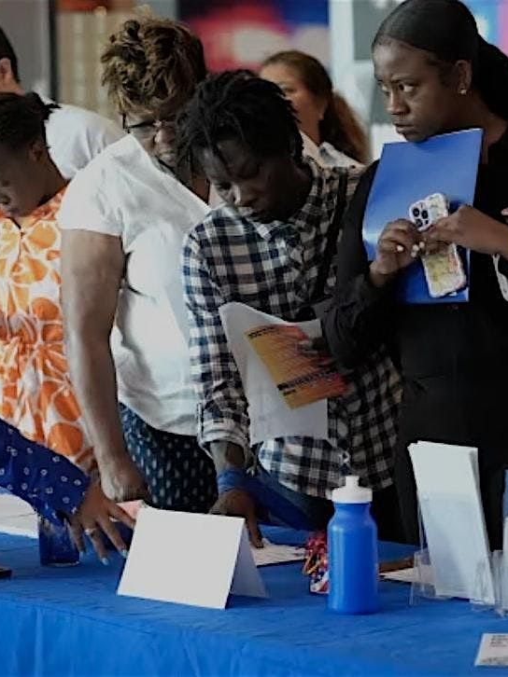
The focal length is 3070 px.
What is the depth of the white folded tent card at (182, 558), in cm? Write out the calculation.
Opposite edges: (120, 577), (265, 595)
Physical size ≈ 18.9 cm
Apparent size = √((265 - 120)² + (595 - 577)²) = 146 px
Distance from the camera = focal length · physical size / apparent size = 3070 · 18.9 / 146 = 397.4 cm
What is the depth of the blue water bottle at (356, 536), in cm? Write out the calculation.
Opposite edges: (353, 475), (352, 614)
Physical size ≈ 17.0 cm
Apparent size = √((353 - 352)² + (614 - 475)²) = 139 px
Distance from the camera = focal length · physical size / apparent size = 3070 · 17.0 / 139 = 375.5 cm
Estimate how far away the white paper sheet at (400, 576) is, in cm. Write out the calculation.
Opposite edges: (379, 575), (415, 575)
Physical size ≈ 4.8 cm
Apparent size = 415 - 379 = 36 px
Distance from the camera = focal length · physical size / apparent size = 3070 · 4.8 / 36 = 409.3 cm
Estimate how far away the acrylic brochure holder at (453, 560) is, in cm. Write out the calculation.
Opposite edges: (452, 501), (452, 598)
Physical size ≈ 12.3 cm
Apparent size = 598 - 501 = 97 px
Distance from the camera = focal length · physical size / apparent size = 3070 · 12.3 / 97 = 389.3 cm
